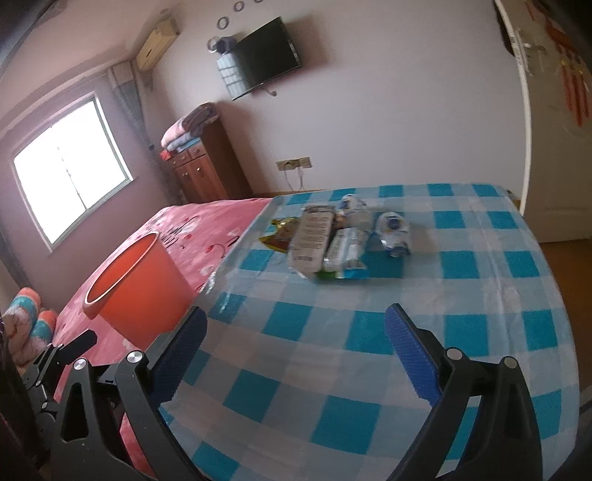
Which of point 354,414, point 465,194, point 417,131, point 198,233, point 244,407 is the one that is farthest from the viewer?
point 417,131

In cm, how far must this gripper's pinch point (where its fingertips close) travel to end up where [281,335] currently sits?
16.7

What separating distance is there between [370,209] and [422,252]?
6.27 inches

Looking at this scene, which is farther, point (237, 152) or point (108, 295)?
point (237, 152)

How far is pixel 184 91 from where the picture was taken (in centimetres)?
180.6

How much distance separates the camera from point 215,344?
0.288 meters

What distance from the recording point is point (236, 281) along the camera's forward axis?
385 mm

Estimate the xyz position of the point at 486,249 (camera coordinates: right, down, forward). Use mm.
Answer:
(284, 7, 257)

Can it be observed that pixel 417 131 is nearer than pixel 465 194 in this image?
No

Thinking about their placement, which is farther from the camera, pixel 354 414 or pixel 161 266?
pixel 161 266

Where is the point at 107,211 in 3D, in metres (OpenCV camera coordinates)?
(-2.226, -0.392, 1.947)

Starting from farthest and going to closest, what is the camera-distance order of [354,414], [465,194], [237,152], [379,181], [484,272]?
[237,152], [379,181], [465,194], [484,272], [354,414]

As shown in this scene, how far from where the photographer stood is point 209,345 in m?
0.289

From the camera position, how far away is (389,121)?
1.186m

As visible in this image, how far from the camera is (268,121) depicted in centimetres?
164.5

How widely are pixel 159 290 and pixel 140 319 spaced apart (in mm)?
62

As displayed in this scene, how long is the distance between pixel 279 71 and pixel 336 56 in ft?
1.289

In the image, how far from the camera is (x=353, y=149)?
57.57 inches

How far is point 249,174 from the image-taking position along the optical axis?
2.171 meters

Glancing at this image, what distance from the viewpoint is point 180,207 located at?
4.674ft

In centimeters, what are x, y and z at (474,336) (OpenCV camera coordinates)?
(19.4, 10.1, 17.9)

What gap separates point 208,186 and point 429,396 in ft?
7.876

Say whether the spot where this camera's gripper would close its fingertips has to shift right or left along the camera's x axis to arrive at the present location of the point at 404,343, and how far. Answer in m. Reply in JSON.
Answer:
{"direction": "right", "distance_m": 0.045}

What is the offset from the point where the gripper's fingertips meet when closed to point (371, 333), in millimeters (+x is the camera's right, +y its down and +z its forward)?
(82, 65, 109)

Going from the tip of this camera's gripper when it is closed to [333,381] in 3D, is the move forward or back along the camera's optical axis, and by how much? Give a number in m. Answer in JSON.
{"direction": "forward", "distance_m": 0.077}

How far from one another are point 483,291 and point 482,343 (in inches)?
2.94

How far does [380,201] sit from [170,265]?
1.419 ft
